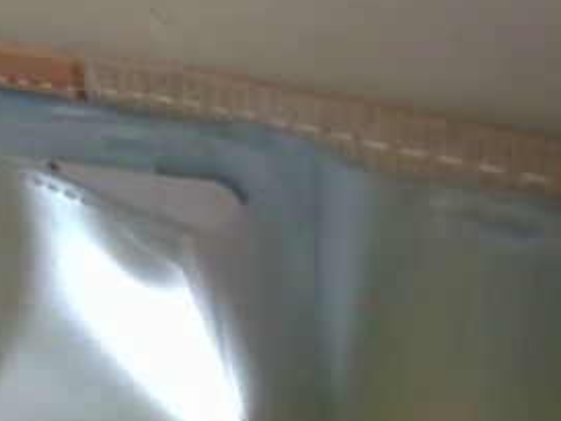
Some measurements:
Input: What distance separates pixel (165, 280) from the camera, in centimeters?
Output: Close to 7.7cm.
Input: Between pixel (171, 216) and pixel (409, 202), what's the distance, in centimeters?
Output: They're about 2.3cm apart.
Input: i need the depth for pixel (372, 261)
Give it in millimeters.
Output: Depth: 65mm.
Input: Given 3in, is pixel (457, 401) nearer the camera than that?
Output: yes
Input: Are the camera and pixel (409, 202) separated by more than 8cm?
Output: no
